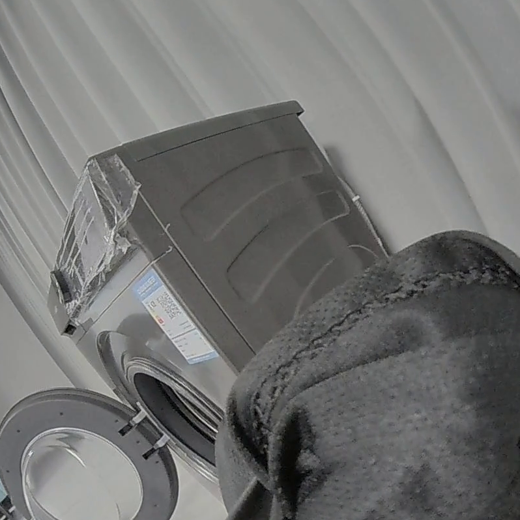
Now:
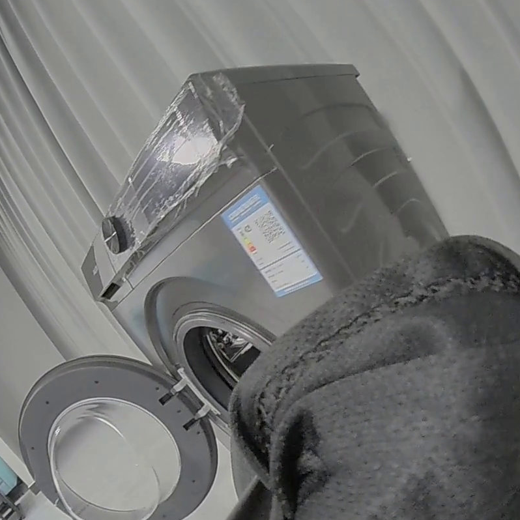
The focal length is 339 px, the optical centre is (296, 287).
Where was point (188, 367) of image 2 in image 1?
[143, 403]
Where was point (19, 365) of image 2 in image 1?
[14, 374]
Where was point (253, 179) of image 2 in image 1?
[148, 262]
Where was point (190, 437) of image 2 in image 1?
[149, 466]
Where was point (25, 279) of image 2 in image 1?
[18, 290]
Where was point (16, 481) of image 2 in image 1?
[6, 492]
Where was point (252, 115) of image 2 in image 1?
[148, 195]
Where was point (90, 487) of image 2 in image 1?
[60, 508]
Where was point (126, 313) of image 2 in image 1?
[85, 351]
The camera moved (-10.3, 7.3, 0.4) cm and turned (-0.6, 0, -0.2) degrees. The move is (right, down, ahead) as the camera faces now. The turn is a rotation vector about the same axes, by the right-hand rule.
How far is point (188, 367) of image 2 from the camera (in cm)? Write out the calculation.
In image 1: (143, 403)
Lens distortion: too large to triangulate
Depth ≈ 64.1 cm
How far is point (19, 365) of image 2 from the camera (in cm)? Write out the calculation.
In image 1: (14, 374)
Lens distortion: too large to triangulate
Depth ≈ 319.3 cm
